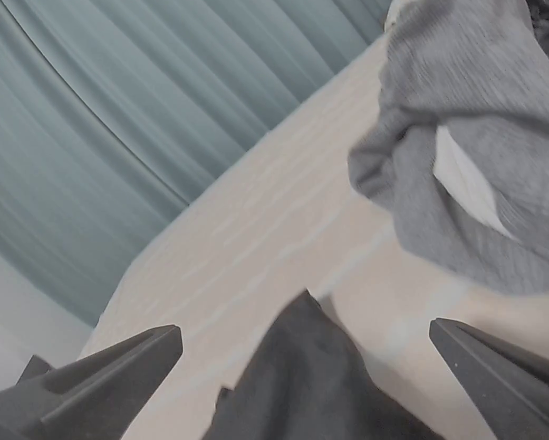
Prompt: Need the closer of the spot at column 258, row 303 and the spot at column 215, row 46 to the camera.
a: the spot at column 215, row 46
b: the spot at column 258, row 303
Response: b

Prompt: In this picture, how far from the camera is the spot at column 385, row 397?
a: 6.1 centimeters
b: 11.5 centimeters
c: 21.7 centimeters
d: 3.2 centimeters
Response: b

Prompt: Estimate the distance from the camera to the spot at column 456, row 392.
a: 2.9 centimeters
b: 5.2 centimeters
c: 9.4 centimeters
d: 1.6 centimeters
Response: c

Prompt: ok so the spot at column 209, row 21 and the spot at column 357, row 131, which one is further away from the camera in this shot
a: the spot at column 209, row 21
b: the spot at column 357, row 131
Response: a

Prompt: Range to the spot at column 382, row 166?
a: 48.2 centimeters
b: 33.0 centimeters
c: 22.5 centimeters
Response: c

